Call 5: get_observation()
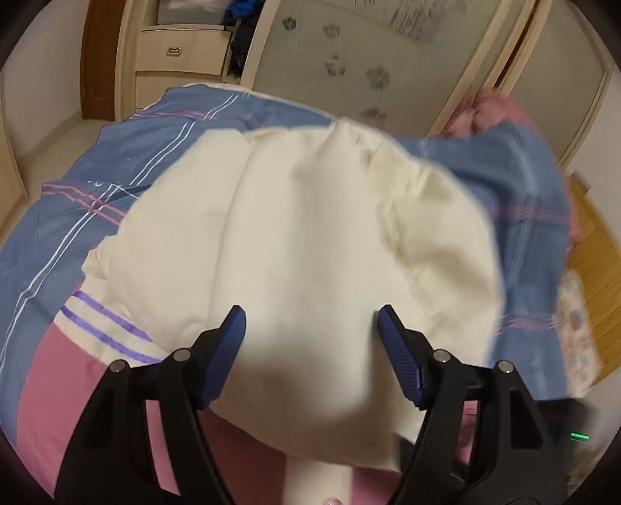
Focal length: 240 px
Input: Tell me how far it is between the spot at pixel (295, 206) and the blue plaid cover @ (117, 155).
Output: 14.4 inches
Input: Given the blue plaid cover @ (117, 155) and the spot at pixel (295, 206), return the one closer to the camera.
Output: the spot at pixel (295, 206)
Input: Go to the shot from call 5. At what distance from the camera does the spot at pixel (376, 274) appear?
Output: 5.3 inches
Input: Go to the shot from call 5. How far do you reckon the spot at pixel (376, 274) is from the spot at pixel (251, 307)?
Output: 2.9 inches
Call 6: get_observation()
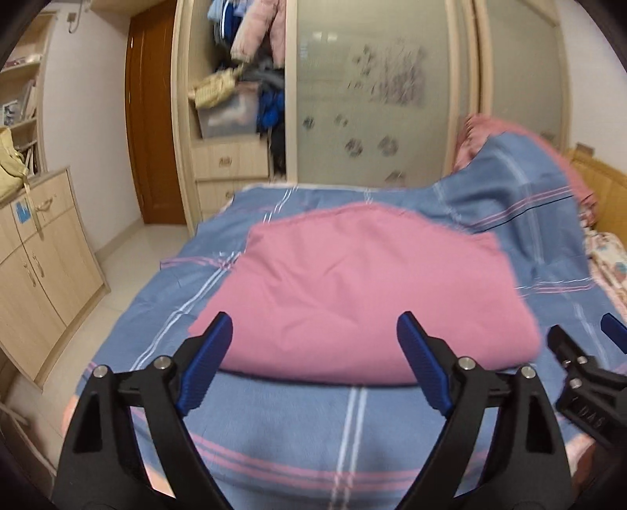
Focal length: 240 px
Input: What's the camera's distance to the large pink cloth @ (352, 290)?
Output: 11.9 inches
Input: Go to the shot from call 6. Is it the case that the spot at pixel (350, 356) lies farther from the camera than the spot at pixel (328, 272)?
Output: no
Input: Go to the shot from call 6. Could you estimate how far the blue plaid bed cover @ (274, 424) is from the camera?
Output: 8.6 inches
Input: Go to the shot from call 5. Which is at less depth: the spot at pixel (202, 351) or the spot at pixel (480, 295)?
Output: the spot at pixel (202, 351)
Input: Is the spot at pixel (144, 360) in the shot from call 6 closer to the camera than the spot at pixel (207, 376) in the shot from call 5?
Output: no
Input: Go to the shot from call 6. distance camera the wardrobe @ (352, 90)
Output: 35.2 inches
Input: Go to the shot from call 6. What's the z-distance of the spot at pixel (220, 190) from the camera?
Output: 48.0 inches
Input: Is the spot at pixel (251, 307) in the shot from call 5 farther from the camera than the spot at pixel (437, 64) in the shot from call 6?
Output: no
